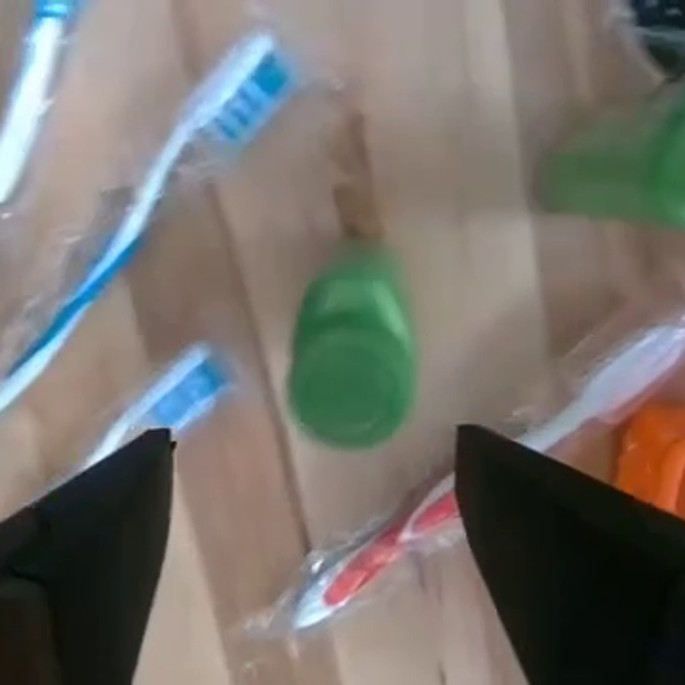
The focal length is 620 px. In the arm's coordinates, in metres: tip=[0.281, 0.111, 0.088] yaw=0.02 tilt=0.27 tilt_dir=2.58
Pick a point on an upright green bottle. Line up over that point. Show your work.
Upright green bottle: pixel (351, 354)
Going straight down, the gripper lands at: (325, 447)
Offset right in the image ≈ 0.004 m
Offset up in the image ≈ 0.018 m
Image right, in the arm's axes = (cos(yaw), sin(yaw)) = (cos(0.02), sin(0.02)) = (1.000, 0.020)
Image up, in the arm's axes = (-sin(yaw), cos(yaw)) = (-0.020, 1.000)
Move = offset right × image right + offset up × image up = 0.004 × (1.000, 0.020) + 0.018 × (-0.020, 1.000) = (0.004, 0.018) m
Goal = tip + move = (0.281, 0.111) + (0.004, 0.018) = (0.285, 0.129) m
Length of the move = √(0.004² + 0.018²) = 0.018 m
Lined up before the move (within 0.02 m)? 0.018 < 0.02, so yes
